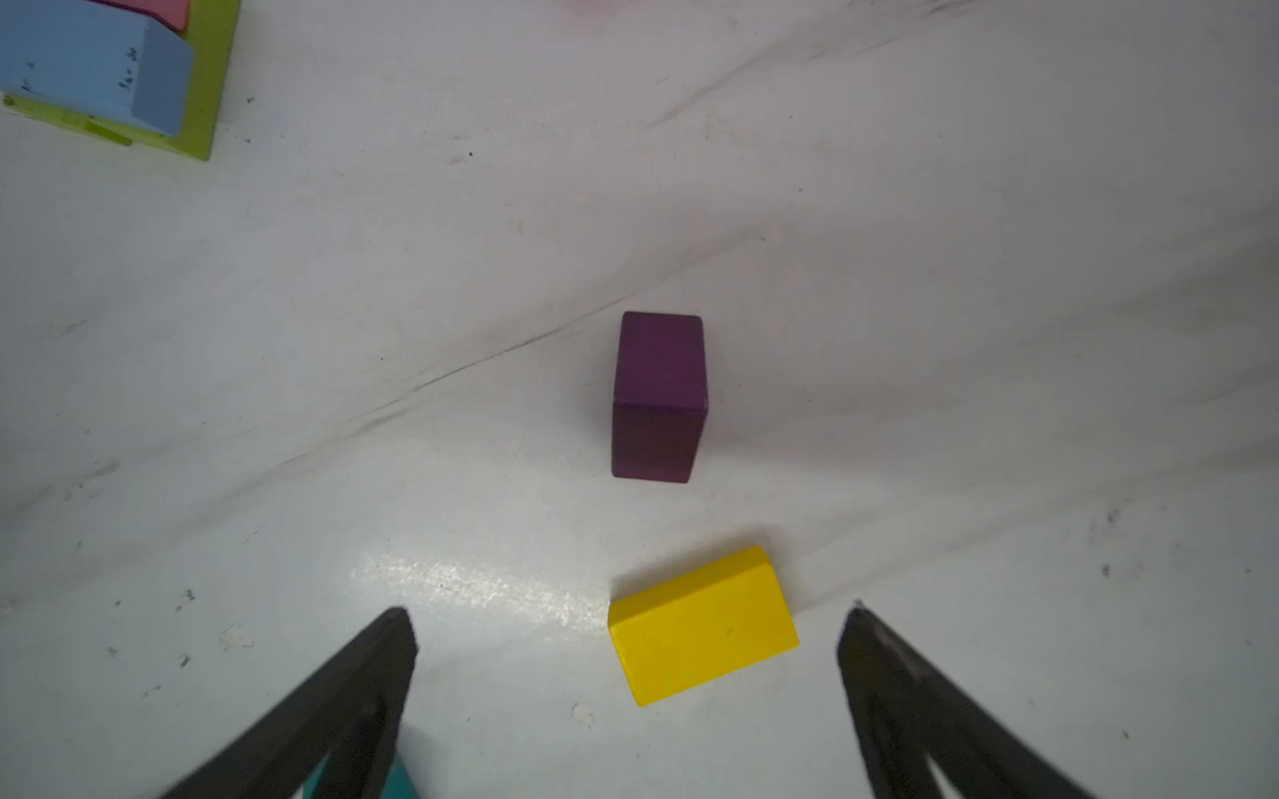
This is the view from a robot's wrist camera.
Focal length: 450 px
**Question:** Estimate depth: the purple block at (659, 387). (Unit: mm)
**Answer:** 141 mm

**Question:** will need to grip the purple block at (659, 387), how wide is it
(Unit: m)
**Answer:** 0.029 m

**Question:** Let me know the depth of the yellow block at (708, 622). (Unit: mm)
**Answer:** 154 mm

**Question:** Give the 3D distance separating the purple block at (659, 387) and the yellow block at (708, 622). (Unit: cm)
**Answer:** 7.9 cm

